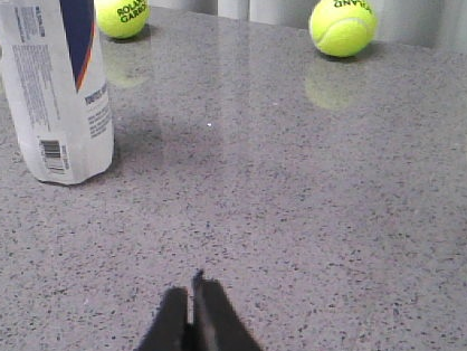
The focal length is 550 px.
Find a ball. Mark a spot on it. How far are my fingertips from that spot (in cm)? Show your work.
Where the fingertips would meet: at (198, 325), depth ≈ 11.7 cm
Ball: at (342, 20), depth ≈ 57.0 cm
Ahead = object depth − fingertip depth = 57.0 − 11.7 = 45.3 cm
Right of the fingertips ≈ 16.0 cm
Down from the fingertips ≈ -19.1 cm
Distance = √(ahead² + right² + down²) = √(45.3² + 16.0² + (-19.1)²) = 51.7 cm
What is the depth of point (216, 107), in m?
0.527
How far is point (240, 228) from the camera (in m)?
0.378
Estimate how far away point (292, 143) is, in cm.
46.7
